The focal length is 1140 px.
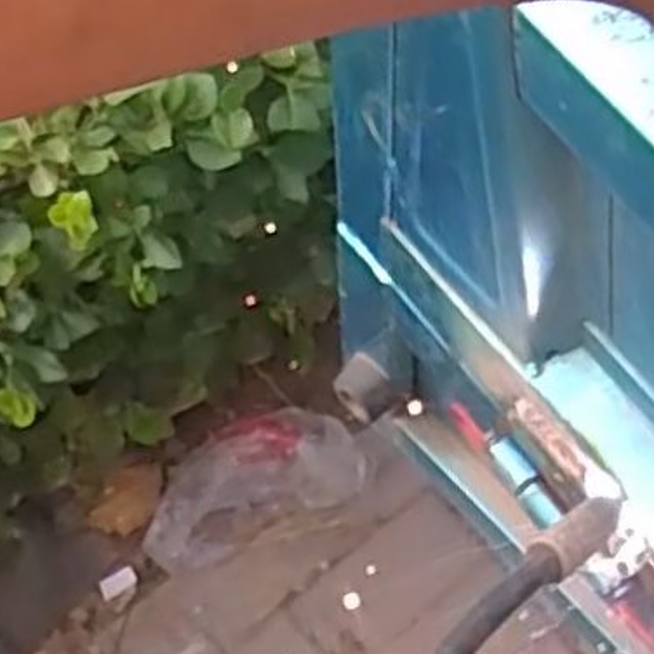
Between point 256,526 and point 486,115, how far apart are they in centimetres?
85.9

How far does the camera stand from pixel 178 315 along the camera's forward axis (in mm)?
933

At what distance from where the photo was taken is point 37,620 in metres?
1.202

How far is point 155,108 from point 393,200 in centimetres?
28.5

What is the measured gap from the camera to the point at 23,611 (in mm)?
1203

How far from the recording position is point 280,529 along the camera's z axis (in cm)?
121.1

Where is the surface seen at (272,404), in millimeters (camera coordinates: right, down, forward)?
(-59, 86, 1272)

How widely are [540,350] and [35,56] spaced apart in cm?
36.8

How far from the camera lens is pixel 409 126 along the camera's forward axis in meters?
0.447

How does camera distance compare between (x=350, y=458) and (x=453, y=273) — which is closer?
(x=453, y=273)

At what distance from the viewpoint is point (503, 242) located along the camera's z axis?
0.449 metres

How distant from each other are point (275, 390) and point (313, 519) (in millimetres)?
153

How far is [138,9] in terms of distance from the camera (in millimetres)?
145

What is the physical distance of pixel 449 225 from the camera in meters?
0.476

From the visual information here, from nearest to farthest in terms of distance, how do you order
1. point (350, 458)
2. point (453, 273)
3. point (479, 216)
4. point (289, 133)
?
point (479, 216) → point (453, 273) → point (289, 133) → point (350, 458)

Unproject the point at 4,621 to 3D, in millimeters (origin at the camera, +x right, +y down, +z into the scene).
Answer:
(-328, 301, 1200)

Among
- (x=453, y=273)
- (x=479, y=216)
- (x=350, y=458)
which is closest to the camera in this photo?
(x=479, y=216)

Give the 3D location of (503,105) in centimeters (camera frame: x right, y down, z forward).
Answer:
(6.3, -7.9, 40.3)

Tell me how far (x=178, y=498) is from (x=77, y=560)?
0.138m

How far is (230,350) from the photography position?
121.4 centimetres

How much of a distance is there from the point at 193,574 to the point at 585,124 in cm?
94.1

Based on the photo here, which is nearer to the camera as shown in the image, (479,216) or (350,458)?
(479,216)

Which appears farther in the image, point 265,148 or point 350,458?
point 350,458
